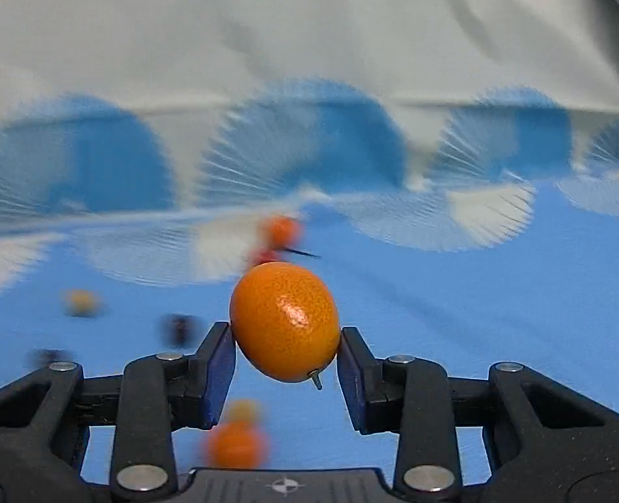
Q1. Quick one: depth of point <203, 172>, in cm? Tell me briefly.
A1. Relative to the camera, point <203, 172> sits at a depth of 57.9 cm.

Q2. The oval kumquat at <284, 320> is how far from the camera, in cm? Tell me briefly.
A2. Measured from the camera, the oval kumquat at <284, 320> is 13.0 cm away.

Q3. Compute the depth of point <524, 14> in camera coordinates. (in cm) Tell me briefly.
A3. Relative to the camera, point <524, 14> sits at a depth of 58.7 cm.

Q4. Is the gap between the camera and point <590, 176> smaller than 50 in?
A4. yes

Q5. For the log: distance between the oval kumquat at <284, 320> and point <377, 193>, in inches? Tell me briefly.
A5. Point <377, 193> lies at a distance from the oval kumquat at <284, 320> of about 20.0 in.

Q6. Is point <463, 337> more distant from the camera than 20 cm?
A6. yes

